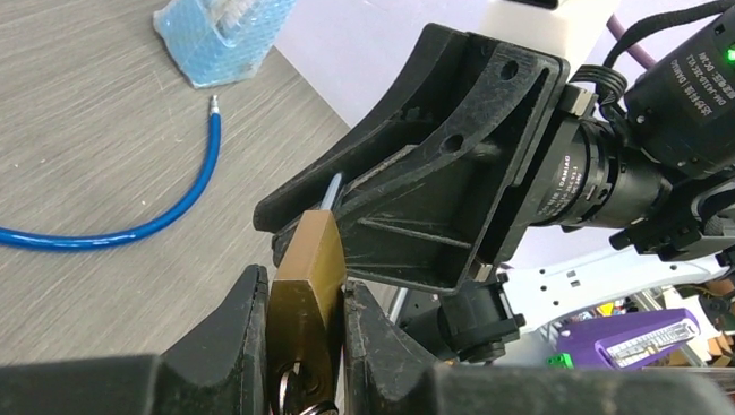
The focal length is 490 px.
Looking through the camera, point column 95, row 268 is about 38 centimeters away.
From the viewpoint of this photo, point column 343, row 109 is 79 centimeters away.
In camera coordinates, point column 689, row 115 has a depth of 22 centimeters.
The depth of point column 369, row 66 is 75 centimeters.
Point column 124, row 253 lies at a distance from point column 343, row 109 of about 46 centimeters.
Of point column 174, row 19 and point column 124, row 253, the one sitting further away is point column 174, row 19.
From the look of it, point column 144, row 123 is 49 centimeters from the camera.
The distance of point column 369, row 66 from point column 174, row 19 is about 29 centimeters.
